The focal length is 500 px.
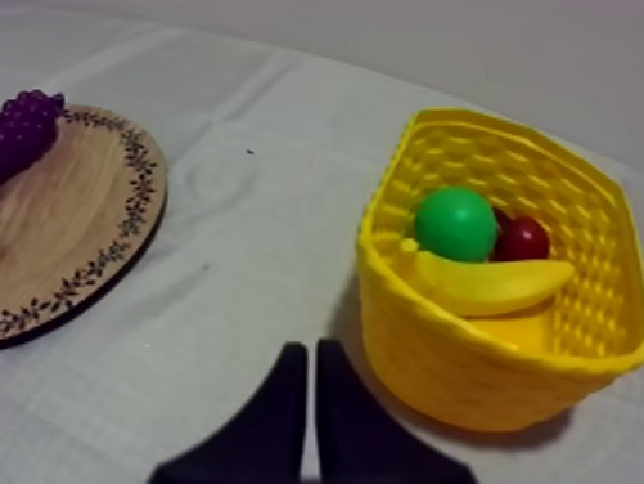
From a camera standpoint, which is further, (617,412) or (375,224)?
(617,412)

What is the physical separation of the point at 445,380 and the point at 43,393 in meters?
0.24

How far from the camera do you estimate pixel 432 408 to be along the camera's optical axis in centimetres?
28.0

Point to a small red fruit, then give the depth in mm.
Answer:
[526,241], 376 mm

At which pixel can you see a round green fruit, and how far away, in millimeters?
[454, 223], 360 millimeters

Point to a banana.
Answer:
(491,283)

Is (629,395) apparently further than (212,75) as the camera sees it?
No

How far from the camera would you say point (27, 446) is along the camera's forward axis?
0.774 ft

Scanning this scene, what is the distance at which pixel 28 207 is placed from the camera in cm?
36.9

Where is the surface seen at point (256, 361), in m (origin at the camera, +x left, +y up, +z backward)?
(0.041, -0.075, -0.308)

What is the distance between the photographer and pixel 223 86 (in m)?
0.55

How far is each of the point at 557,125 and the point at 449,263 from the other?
38.1cm

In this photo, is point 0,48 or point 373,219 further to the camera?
point 0,48

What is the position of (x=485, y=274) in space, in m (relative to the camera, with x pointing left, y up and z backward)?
(-0.117, -0.024, -0.347)

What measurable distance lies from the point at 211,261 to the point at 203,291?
28 millimetres

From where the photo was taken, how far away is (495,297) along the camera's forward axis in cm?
34.4

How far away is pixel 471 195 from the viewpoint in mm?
375

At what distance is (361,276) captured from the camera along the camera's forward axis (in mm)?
262

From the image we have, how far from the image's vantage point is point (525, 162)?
1.254ft

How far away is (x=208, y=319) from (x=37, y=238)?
15.8cm
